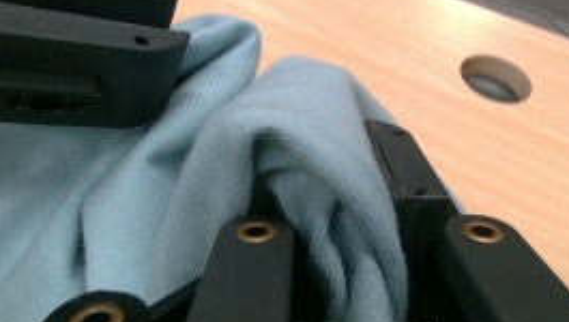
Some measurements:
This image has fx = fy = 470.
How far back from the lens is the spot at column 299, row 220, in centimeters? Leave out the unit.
7.4
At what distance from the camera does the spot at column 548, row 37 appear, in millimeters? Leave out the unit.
352
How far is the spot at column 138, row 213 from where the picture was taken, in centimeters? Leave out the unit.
9.2
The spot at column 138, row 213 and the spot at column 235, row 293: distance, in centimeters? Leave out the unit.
4.0
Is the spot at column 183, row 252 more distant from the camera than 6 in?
no
